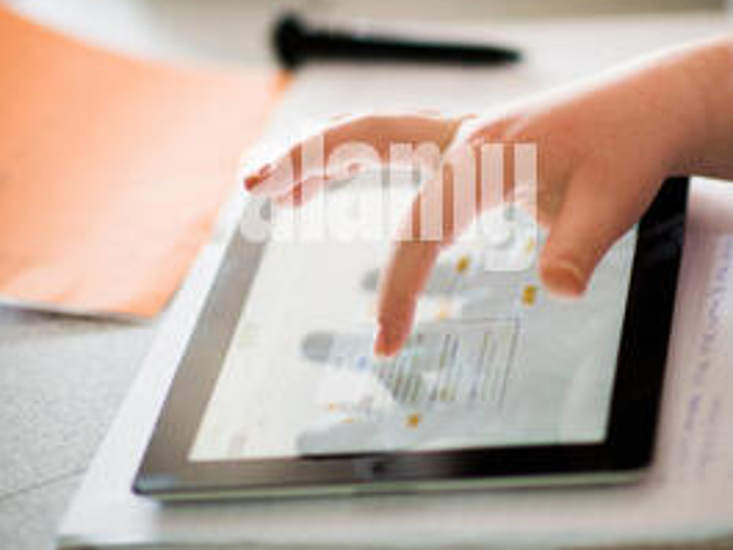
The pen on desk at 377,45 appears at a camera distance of 94 cm.
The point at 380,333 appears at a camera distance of 72 cm.
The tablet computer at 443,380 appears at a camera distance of 71 cm.
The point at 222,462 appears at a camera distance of 70 cm.
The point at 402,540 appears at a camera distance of 67 cm.
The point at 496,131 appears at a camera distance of 78 cm.
